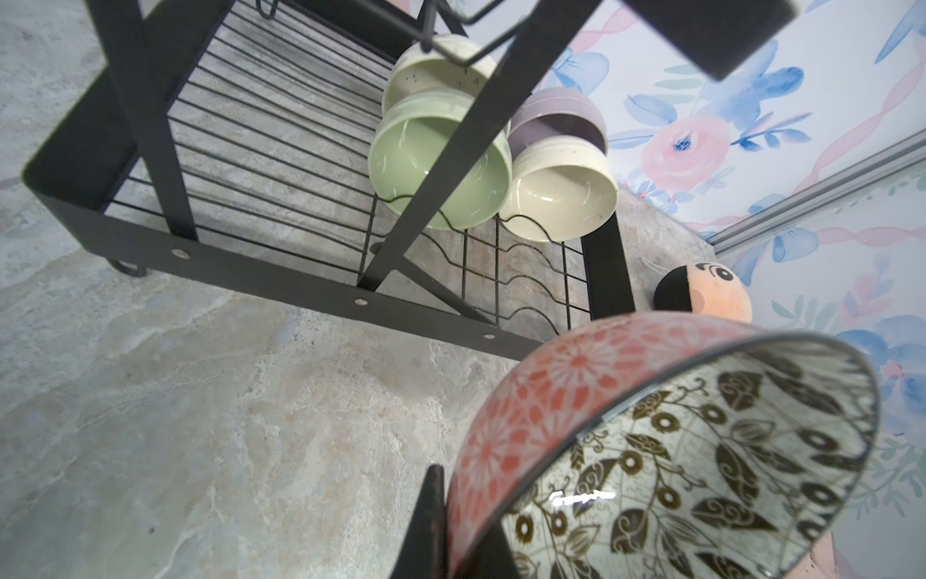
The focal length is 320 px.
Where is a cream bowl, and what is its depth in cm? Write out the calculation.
Location: (564, 186)
Endpoints: (548, 241), (579, 138)
Apparent size = sqrt((579 - 548)**2 + (241 - 138)**2) = 108 px
Actual size ~ 11.1 cm
Distance from the camera = focal length * actual size / apparent size = 320 * 11.1 / 108 = 32.9 cm
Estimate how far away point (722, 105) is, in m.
0.462
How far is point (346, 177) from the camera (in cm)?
29.6
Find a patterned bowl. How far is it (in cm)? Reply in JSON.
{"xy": [667, 449], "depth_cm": 11.9}
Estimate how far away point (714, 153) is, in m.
0.523
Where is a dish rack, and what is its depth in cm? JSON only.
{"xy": [236, 113], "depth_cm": 26.9}
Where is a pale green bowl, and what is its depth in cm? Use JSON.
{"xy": [406, 143], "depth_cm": 27.0}
